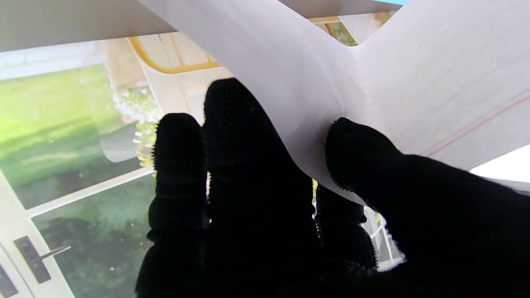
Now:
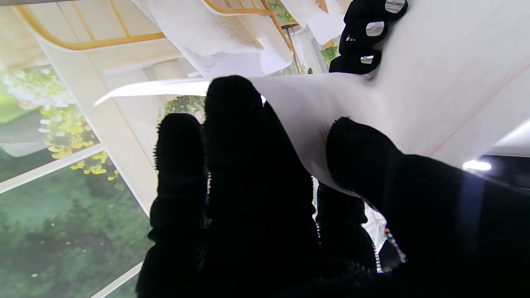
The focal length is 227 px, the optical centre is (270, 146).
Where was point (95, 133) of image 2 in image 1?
hidden
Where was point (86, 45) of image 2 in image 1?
[176, 69]
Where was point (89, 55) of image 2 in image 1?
[177, 78]
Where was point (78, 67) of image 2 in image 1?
[168, 88]
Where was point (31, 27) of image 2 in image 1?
[138, 54]
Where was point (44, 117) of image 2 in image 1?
[138, 130]
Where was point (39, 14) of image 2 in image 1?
[144, 44]
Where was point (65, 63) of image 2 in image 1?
[159, 85]
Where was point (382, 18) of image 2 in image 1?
moved
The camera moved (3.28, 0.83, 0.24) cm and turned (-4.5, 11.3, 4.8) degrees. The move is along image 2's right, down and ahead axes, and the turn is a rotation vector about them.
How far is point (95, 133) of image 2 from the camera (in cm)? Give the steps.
Match in image 1: hidden, so can't triangulate
Depth ≈ 35.7 cm
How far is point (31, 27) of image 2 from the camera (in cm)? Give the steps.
Match in image 1: (138, 54)
Lens distortion: too large to triangulate
Depth ≈ 30.8 cm
